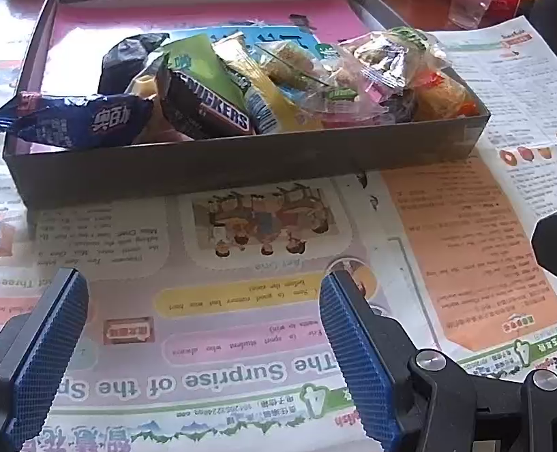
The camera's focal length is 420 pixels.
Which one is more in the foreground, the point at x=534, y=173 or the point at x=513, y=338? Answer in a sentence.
The nearer to the camera, of the point at x=534, y=173 and the point at x=513, y=338, is the point at x=513, y=338.
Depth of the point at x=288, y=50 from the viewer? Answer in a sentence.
From where the picture was taken, the point at x=288, y=50 is about 24.4 centimeters away.
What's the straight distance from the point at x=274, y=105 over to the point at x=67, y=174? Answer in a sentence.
The segment joining the point at x=274, y=105 and the point at x=67, y=174 has a length of 12.0 centimeters.
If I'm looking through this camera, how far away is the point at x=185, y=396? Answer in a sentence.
Seen from the camera, the point at x=185, y=396 lies at a depth of 16.2 centimeters.
